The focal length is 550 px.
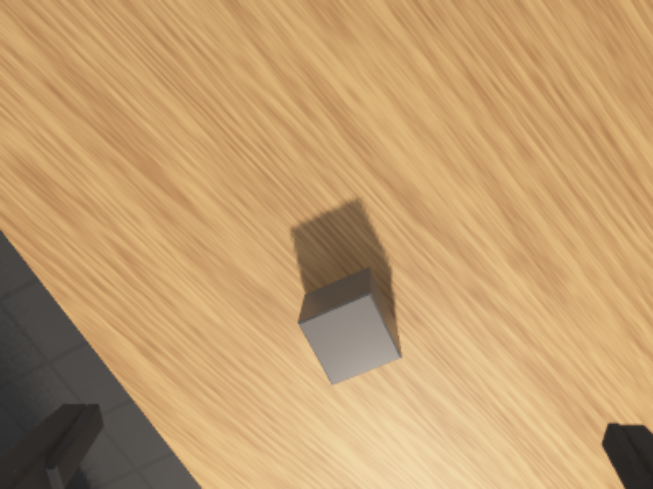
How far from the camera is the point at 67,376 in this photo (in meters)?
0.25

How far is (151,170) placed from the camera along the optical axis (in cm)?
22.3

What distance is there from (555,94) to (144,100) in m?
0.15

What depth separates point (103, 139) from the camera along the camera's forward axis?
220 millimetres

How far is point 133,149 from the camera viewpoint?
221 millimetres

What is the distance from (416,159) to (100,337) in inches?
6.14

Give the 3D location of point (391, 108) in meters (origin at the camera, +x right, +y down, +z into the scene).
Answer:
(0.025, -0.050, 0.211)

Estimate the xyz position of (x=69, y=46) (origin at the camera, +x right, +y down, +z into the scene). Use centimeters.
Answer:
(-9.2, -7.0, 21.2)

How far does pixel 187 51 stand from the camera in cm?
21.0

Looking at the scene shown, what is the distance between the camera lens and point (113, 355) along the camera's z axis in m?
0.25

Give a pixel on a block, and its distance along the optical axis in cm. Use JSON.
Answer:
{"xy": [349, 326], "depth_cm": 20.4}

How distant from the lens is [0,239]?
0.768ft

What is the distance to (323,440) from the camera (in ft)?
0.83
